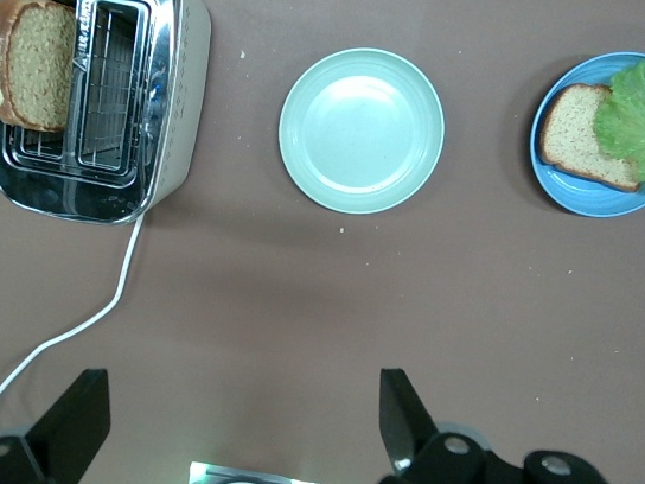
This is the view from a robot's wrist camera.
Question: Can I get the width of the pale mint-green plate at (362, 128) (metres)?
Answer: Approximately 0.20m.

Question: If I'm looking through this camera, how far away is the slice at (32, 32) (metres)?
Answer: Approximately 0.36m.

